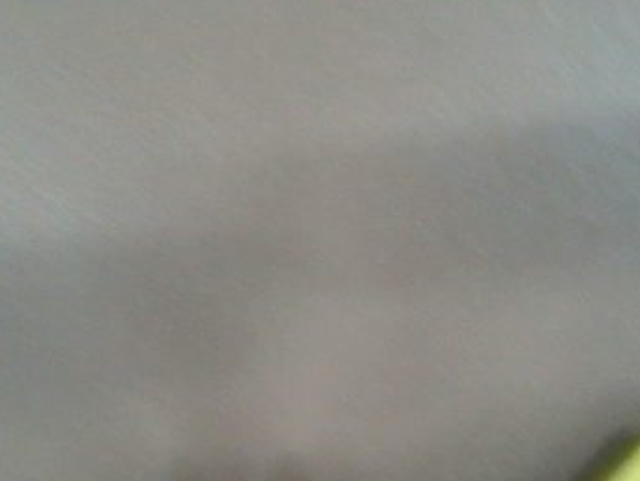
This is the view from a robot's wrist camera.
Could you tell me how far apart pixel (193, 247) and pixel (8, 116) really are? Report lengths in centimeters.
Around 4.6 cm
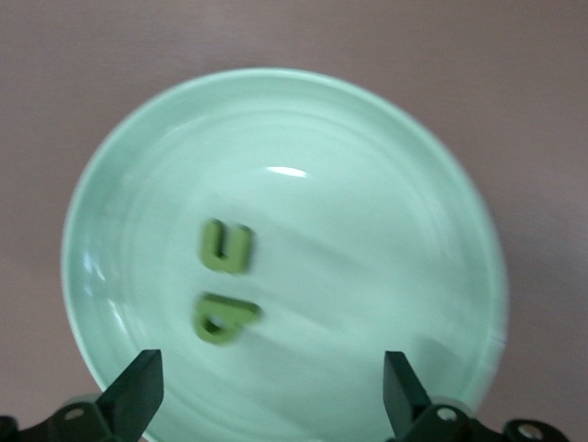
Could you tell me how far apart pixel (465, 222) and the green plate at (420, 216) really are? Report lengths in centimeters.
Around 2.1 cm
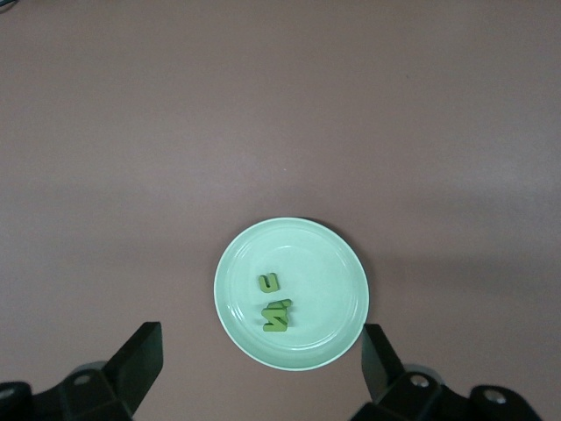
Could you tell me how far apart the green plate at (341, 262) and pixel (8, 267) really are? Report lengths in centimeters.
Around 51.8 cm
